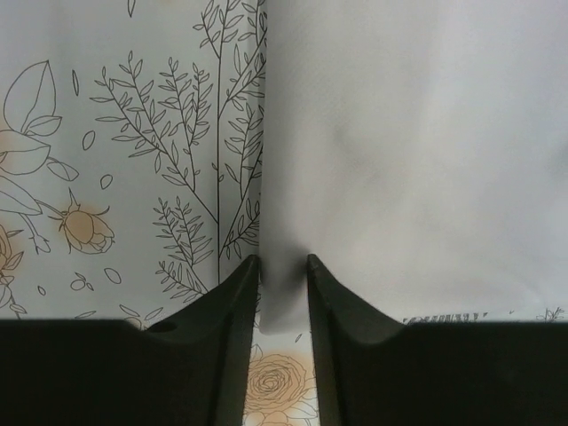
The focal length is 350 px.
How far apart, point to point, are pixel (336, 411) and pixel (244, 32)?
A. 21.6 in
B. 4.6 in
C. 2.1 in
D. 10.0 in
B
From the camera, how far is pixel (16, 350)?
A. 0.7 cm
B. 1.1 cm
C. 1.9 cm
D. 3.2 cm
D
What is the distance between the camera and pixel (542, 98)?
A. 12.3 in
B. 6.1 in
B
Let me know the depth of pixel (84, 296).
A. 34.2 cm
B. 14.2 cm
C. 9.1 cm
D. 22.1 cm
B
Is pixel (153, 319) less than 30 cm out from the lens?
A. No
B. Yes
B
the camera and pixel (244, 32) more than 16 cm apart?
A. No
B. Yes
A
